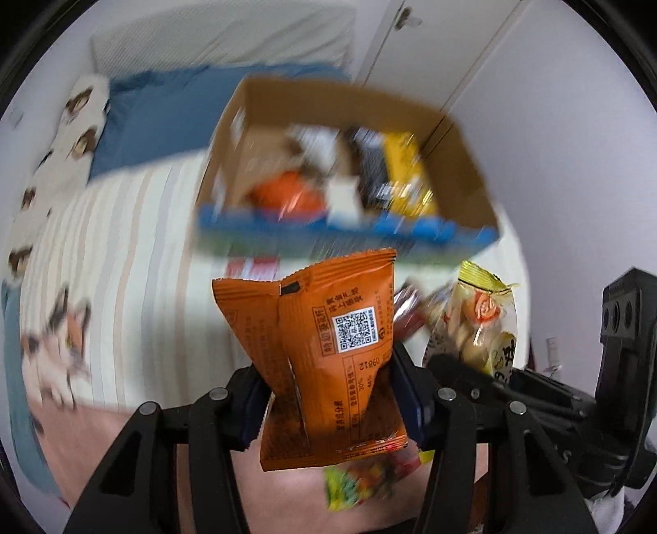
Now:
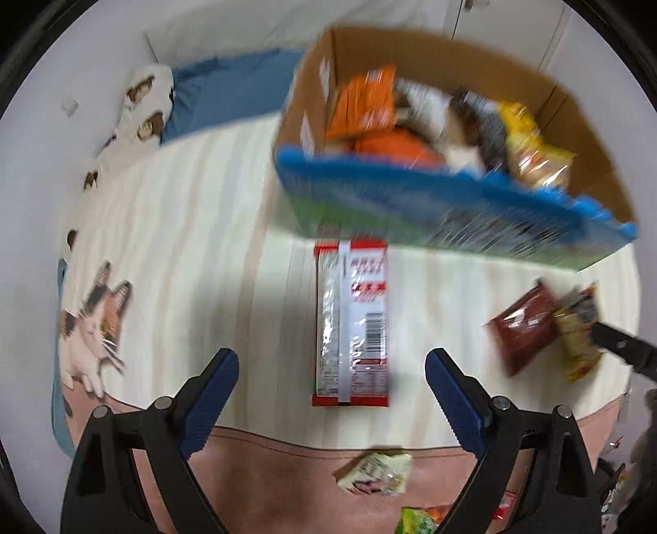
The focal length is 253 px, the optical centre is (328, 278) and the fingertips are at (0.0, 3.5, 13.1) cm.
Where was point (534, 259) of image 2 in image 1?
[405, 261]
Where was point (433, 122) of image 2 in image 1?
[321, 163]
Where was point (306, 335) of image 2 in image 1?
[223, 342]
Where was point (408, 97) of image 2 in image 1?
[301, 145]
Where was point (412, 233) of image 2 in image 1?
[297, 250]
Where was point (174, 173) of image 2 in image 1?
[114, 208]
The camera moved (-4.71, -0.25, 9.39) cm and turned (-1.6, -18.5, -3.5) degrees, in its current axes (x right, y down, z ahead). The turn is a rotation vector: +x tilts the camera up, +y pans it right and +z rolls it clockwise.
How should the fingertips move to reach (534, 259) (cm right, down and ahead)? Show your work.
In image 1: (405, 261)
Lens distortion: too large to triangulate
Depth: about 17.6 cm
Right of the camera: about 19.1 cm
Down from the camera: about -1.8 cm
From the fingertips = (right, down, depth) - fingertips = (19.1, -1.8, 17.6) - (0.0, 3.5, 13.1) = (19.1, -5.3, 4.5) cm
Between the fingers? no
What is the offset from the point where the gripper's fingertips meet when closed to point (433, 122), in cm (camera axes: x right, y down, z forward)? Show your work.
In image 1: (321, 163)
Lens distortion: too large to triangulate
Depth: about 19.0 cm
Right of the camera: about 9.8 cm
Down from the camera: about -14.7 cm
From the fingertips = (right, down, depth) - fingertips = (9.8, -14.7, 19.0) - (0.0, 3.5, 13.1) = (9.8, -18.2, 5.9) cm
Between the fingers? no
